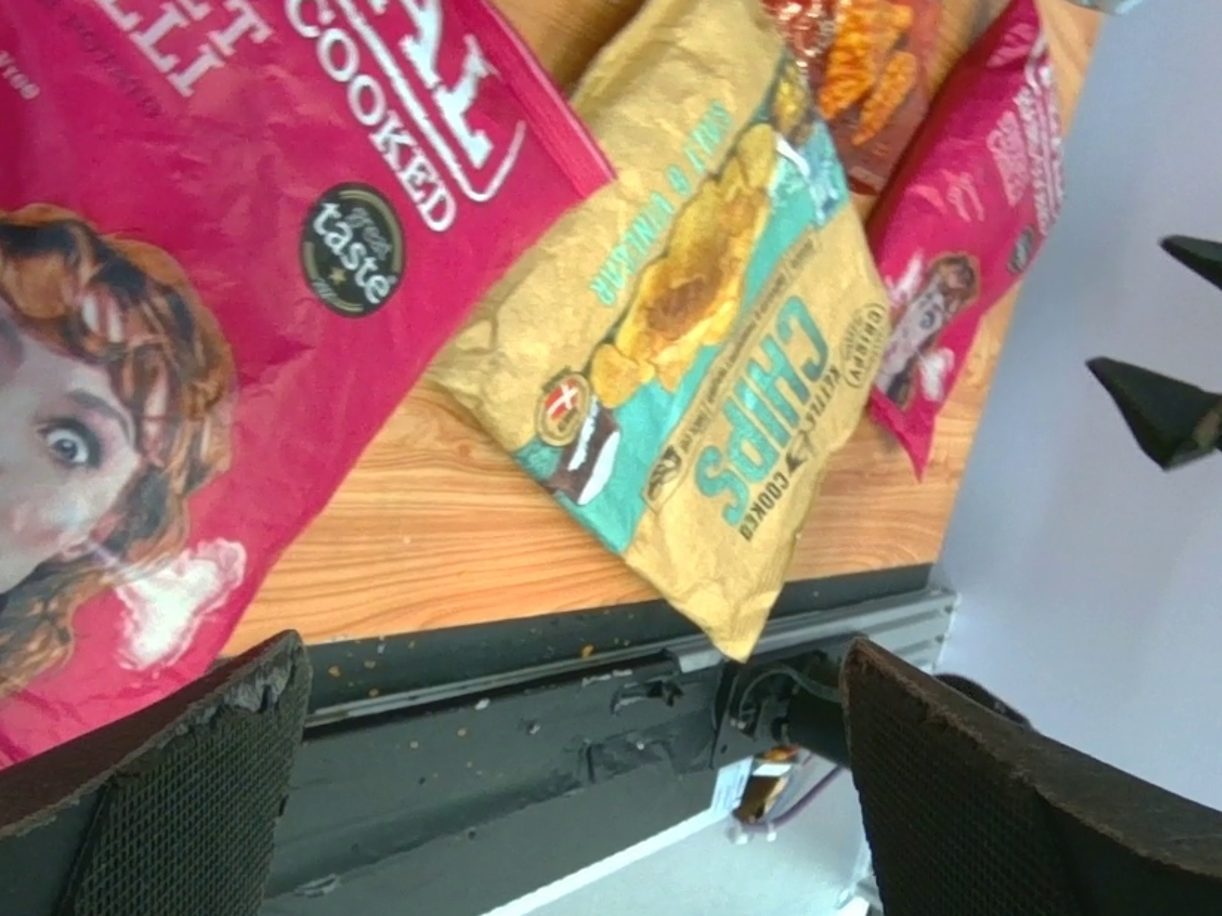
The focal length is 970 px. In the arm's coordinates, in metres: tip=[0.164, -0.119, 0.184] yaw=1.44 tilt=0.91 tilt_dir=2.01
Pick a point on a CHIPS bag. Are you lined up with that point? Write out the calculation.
CHIPS bag: pixel (664, 352)
Going straight down, the gripper lands at: (178, 451)
Offset right in the picture ≈ 0.222 m
Offset up in the picture ≈ -0.022 m, ignoring height (the point only appears above the landing spot because of the viewpoint)
Picture right, in the arm's axes = (cos(yaw), sin(yaw)) = (cos(1.44), sin(1.44)) = (0.130, 0.991)
Picture up, in the arm's axes = (-sin(yaw), cos(yaw)) = (-0.991, 0.130)
Move = offset right * picture right + offset up * picture up = 0.222 * (0.130, 0.991) + (-0.022) * (-0.991, 0.130) = (0.051, 0.217) m
Target = tip + move = (0.164, -0.119) + (0.051, 0.217) = (0.215, 0.098) m
Distance to move = sqrt(0.051^2 + 0.217^2) = 0.223 m
Lined up (within 0.02 m)? 0.223 >= 0.02, so no
